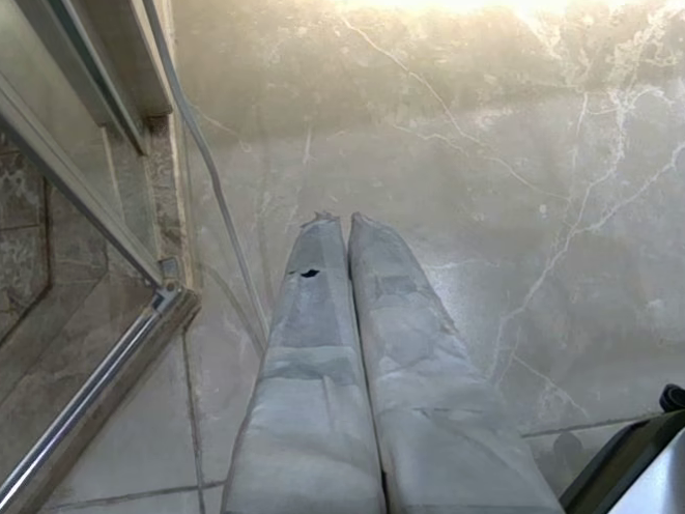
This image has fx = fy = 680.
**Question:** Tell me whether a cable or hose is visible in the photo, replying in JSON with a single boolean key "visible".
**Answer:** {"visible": true}

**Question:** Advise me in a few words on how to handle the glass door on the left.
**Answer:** Slide gently, avoid knocking the glass.

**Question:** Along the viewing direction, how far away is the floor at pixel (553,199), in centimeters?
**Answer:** 57.6 cm.

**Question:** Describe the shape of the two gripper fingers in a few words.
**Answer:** Long and tapered

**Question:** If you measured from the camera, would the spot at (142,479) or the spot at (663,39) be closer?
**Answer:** The spot at (142,479).

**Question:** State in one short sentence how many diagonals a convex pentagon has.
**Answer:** A convex pentagon has five diagonals.

